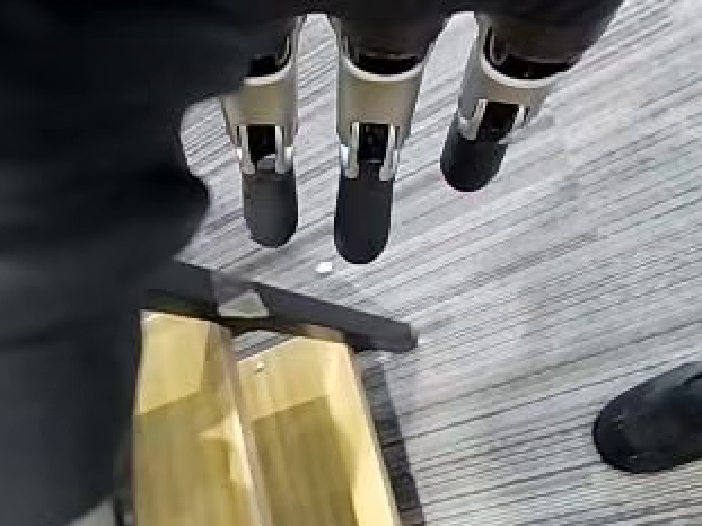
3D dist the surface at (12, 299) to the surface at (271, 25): 42 mm.
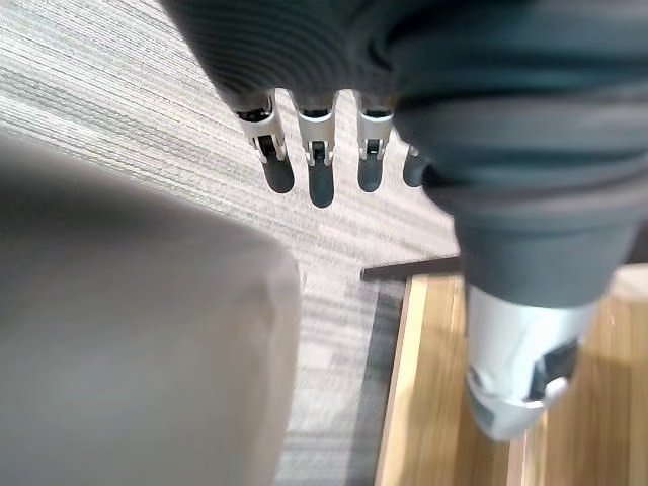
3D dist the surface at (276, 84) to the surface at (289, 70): 8 mm.
